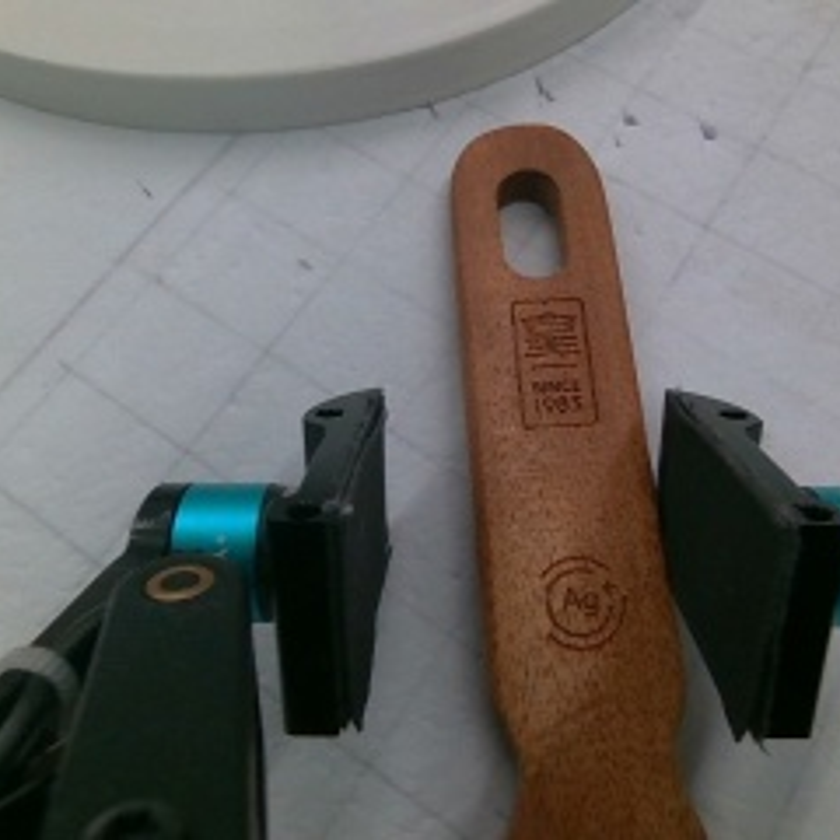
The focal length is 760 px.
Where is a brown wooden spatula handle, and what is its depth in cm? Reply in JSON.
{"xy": [579, 607], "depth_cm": 9.9}
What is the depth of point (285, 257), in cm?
12.5
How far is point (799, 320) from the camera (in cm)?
12.1
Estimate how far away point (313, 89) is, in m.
0.128
